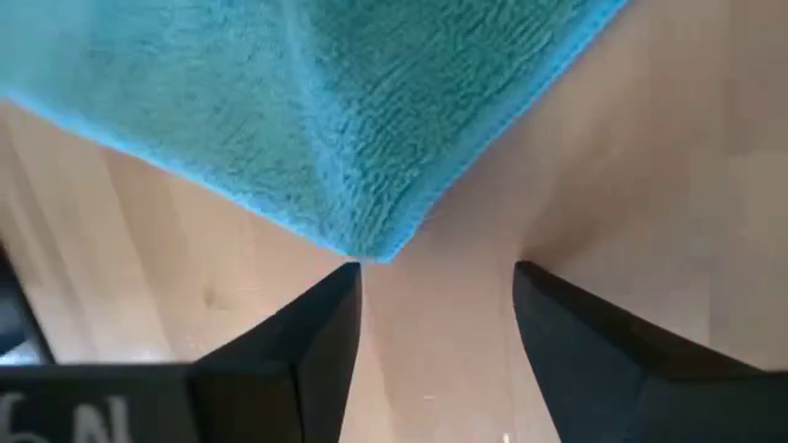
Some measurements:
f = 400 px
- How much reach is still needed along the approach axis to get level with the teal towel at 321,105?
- about 24 mm
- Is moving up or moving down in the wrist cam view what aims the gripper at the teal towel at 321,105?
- up
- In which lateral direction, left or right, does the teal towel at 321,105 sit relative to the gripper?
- left
